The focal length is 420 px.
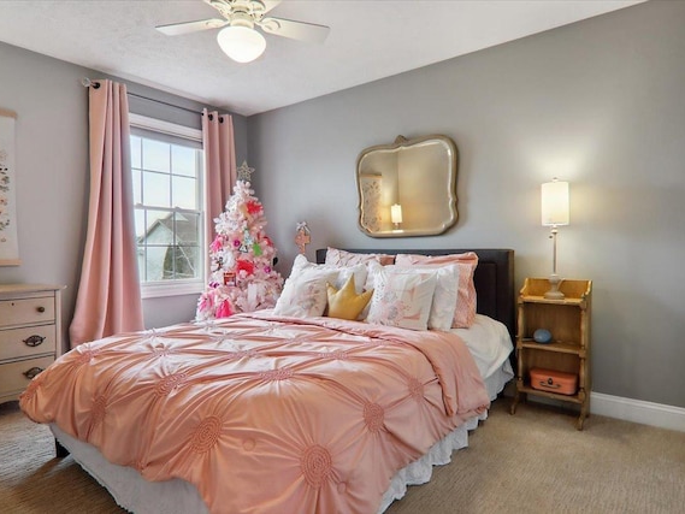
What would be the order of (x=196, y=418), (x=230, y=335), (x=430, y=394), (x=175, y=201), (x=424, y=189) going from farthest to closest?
(x=175, y=201) > (x=424, y=189) > (x=230, y=335) > (x=430, y=394) > (x=196, y=418)

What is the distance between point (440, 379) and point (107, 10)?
300 cm

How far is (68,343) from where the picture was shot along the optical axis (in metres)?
3.44

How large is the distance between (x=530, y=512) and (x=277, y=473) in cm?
118

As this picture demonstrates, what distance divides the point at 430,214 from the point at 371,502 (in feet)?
8.12

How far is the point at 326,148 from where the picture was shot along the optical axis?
4.25m

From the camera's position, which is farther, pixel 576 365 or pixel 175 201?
pixel 175 201

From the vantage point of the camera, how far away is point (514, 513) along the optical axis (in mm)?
1763

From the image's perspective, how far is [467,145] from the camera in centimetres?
336

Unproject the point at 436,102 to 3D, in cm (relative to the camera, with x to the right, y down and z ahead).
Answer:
(78, -128, 351)

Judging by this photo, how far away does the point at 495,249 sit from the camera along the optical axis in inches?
123

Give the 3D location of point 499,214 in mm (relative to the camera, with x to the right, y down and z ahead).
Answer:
(1187, -320, 3215)

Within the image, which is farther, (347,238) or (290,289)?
(347,238)

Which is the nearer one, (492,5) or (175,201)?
(492,5)

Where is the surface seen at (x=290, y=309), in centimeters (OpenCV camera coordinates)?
(-37, 38, 301)

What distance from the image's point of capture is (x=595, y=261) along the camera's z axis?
2827 millimetres

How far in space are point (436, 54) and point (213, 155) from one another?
2415 mm

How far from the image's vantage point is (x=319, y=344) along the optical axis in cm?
217

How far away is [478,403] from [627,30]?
250 centimetres

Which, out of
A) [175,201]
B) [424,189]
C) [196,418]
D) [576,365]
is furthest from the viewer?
[175,201]

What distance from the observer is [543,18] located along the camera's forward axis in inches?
111

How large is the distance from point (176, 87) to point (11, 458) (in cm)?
323

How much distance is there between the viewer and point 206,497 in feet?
4.06
